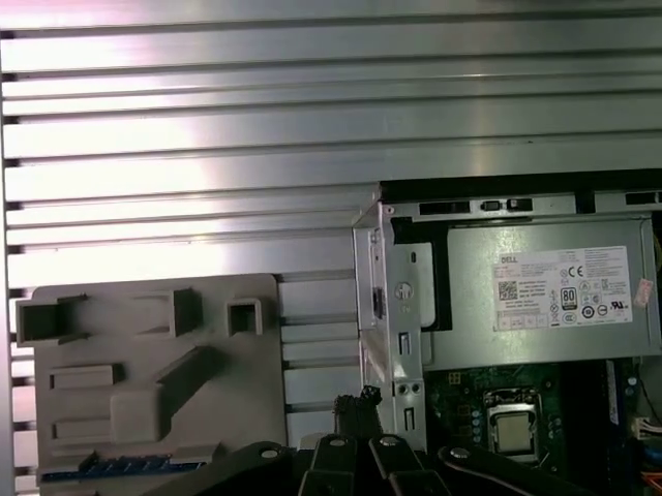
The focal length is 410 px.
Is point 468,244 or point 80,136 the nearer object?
point 468,244

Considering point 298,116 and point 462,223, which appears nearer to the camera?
point 462,223

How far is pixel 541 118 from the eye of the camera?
0.39m

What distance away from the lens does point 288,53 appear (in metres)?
0.38

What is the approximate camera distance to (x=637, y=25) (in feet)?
1.29

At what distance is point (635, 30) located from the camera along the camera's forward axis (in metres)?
0.39

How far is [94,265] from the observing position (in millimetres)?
370

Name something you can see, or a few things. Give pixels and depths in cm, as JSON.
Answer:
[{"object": "gray tray", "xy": [156, 352], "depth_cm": 36.2}]

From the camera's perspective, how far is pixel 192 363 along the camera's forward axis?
1.040 ft

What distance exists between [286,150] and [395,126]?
0.10 m

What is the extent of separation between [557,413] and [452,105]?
0.975ft

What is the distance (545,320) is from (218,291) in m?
0.26

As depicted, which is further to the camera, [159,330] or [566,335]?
[159,330]

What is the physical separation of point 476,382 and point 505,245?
0.19 m

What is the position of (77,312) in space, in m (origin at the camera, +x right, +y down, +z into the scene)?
(-0.225, 0.053, 0.363)

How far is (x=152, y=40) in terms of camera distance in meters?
0.38

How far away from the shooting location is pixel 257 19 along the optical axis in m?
0.38

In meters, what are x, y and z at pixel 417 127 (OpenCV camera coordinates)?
(0.082, -0.118, 0.383)
